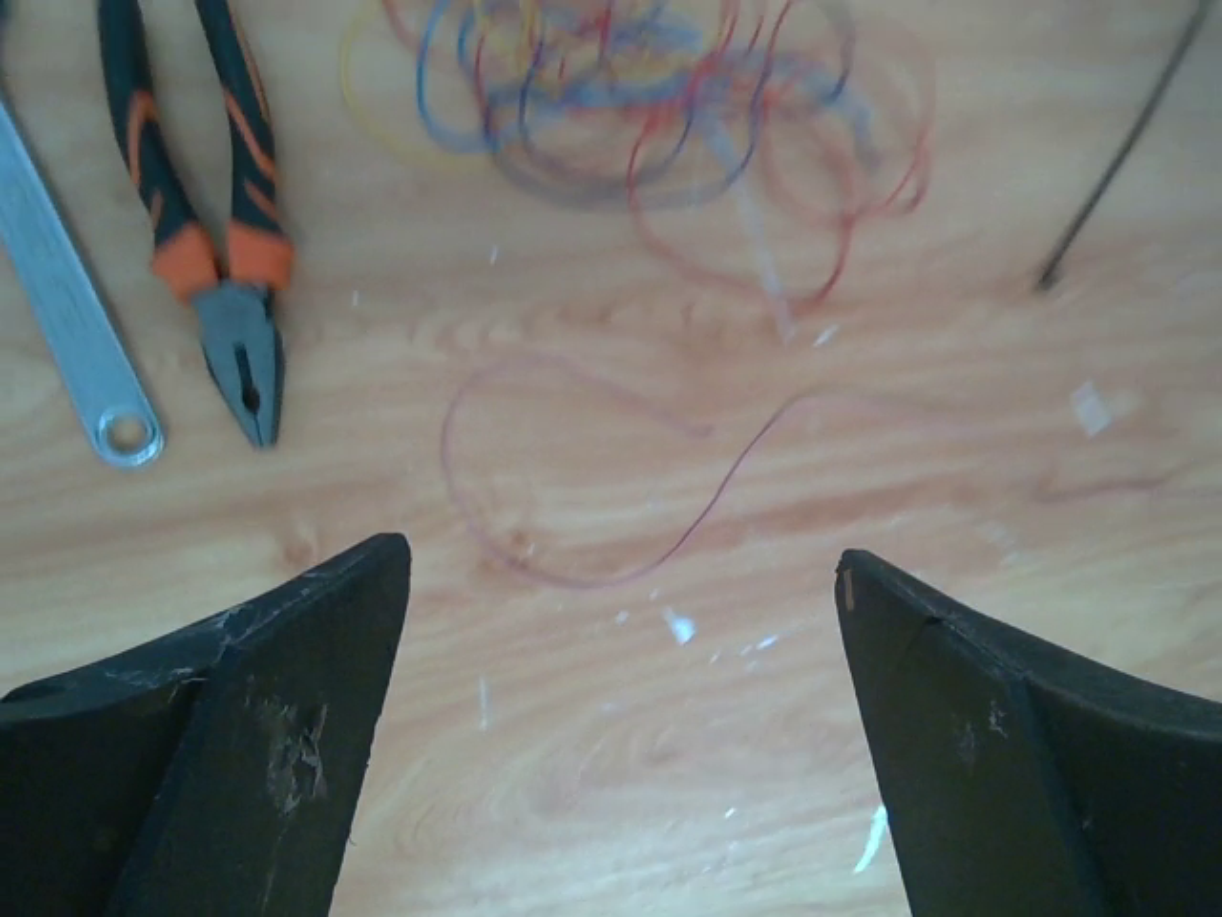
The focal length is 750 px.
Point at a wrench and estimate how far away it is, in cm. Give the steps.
Location: (104, 386)
Endpoints: (29, 297), (86, 270)
Size in pixels = √((86 - 29)² + (297 - 270)²) = 63 px
Real size ≈ 2.4 cm
Depth = focal length × real size / size in pixels = 750 × 2.4 / 63 = 28.6 cm
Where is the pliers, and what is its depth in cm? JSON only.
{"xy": [243, 348], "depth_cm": 30.2}
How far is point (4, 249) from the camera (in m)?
0.296
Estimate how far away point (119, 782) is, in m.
0.066
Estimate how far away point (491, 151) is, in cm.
34.6
